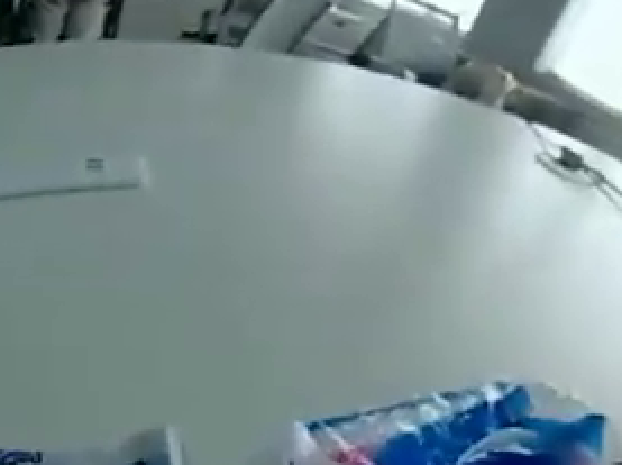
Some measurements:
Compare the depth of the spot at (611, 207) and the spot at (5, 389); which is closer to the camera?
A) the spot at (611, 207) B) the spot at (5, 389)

B)

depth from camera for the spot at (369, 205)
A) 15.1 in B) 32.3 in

A)

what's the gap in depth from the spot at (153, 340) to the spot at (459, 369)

1.3 in

